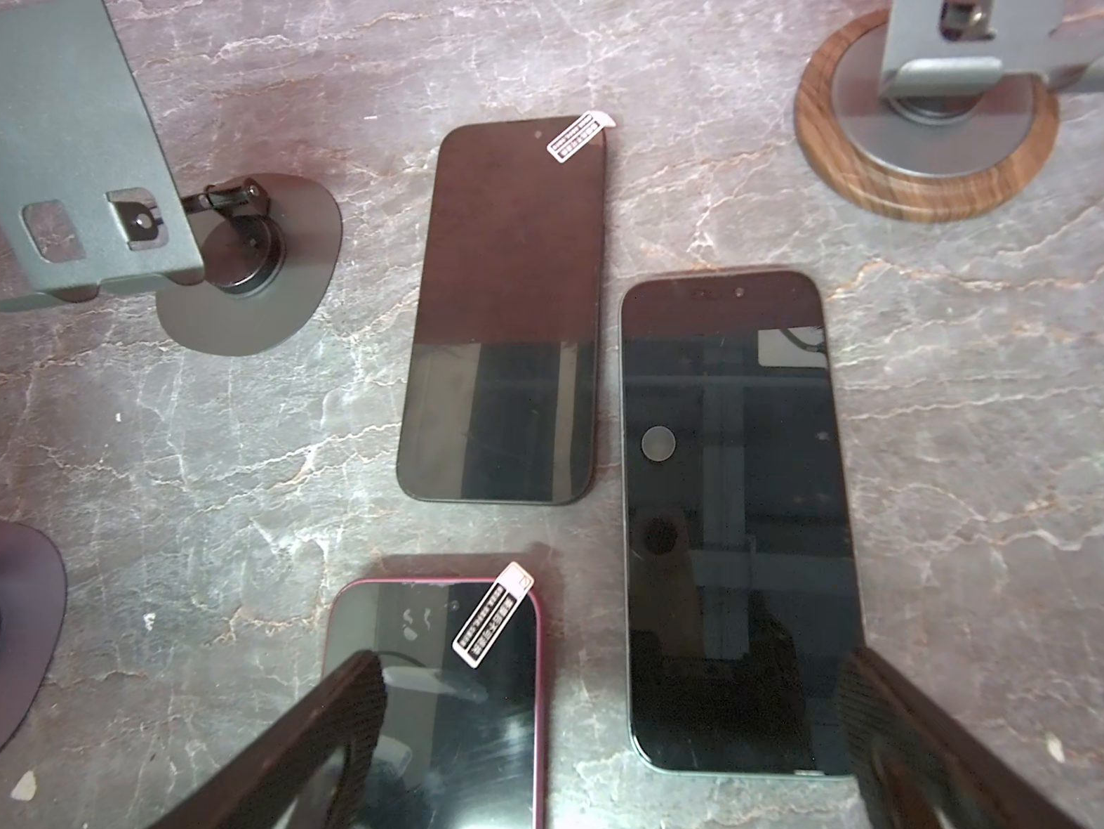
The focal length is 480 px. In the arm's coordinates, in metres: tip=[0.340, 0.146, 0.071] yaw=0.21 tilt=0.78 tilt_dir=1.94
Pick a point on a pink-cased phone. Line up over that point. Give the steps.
Pink-cased phone: pixel (450, 694)
Spot straight below the gripper: (626, 641)
Error right in the picture ≈ -0.053 m
Error up in the picture ≈ -0.013 m
Picture right, in the arm's axes = (cos(yaw), sin(yaw)) = (cos(0.21), sin(0.21)) = (0.978, 0.208)
Picture up, in the arm's axes = (-sin(yaw), cos(yaw)) = (-0.208, 0.978)
Move = error right × picture right + error up × picture up = -0.053 × (0.978, 0.208) + (-0.013) × (-0.208, 0.978) = (-0.049, -0.024) m
New position = tip + move = (0.340, 0.146) + (-0.049, -0.024) = (0.291, 0.122) m
Distance to move = √((-0.049)² + (-0.024)²) = 0.055 m
Lined up already (within 0.02 m)? 0.055 ≥ 0.02, so no
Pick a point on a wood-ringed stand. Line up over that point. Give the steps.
Wood-ringed stand: pixel (930, 167)
Spot straight below the gripper: (626, 641)
Error right in the picture ≈ 0.115 m
Error up in the picture ≈ 0.150 m
Picture right, in the arm's axes = (cos(yaw), sin(yaw)) = (cos(0.21), sin(0.21)) = (0.978, 0.208)
Picture up, in the arm's axes = (-sin(yaw), cos(yaw)) = (-0.208, 0.978)
Move = error right × picture right + error up × picture up = 0.115 × (0.978, 0.208) + 0.150 × (-0.208, 0.978) = (0.081, 0.171) m
New position = tip + move = (0.340, 0.146) + (0.081, 0.171) = (0.421, 0.317) m
Distance to move = √(0.081² + 0.171²) = 0.189 m
Lined up already (within 0.02 m)? 0.189 ≥ 0.02, so no
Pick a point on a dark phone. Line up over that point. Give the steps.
Dark phone: pixel (734, 525)
Spot straight below the gripper: (626, 641)
Error right in the picture ≈ 0.036 m
Error up in the picture ≈ 0.032 m
Picture right, in the arm's axes = (cos(yaw), sin(yaw)) = (cos(0.21), sin(0.21)) = (0.978, 0.208)
Picture up, in the arm's axes = (-sin(yaw), cos(yaw)) = (-0.208, 0.978)
Move = error right × picture right + error up × picture up = 0.036 × (0.978, 0.208) + 0.032 × (-0.208, 0.978) = (0.029, 0.039) m
New position = tip + move = (0.340, 0.146) + (0.029, 0.039) = (0.369, 0.185) m
Distance to move = √(0.029² + 0.039²) = 0.049 m
Lined up already (within 0.02 m)? 0.049 ≥ 0.02, so no
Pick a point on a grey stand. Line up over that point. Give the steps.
Grey stand: pixel (71, 146)
Spot straight below the gripper: (626, 641)
Error right in the picture ≈ -0.156 m
Error up in the picture ≈ 0.132 m
Picture right, in the arm's axes = (cos(yaw), sin(yaw)) = (cos(0.21), sin(0.21)) = (0.978, 0.208)
Picture up, in the arm's axes = (-sin(yaw), cos(yaw)) = (-0.208, 0.978)
Move = error right × picture right + error up × picture up = -0.156 × (0.978, 0.208) + 0.132 × (-0.208, 0.978) = (-0.180, 0.097) m
New position = tip + move = (0.340, 0.146) + (-0.180, 0.097) = (0.160, 0.243) m
Distance to move = √((-0.180)² + 0.097²) = 0.204 m
Lined up already (within 0.02 m)? 0.204 ≥ 0.02, so no
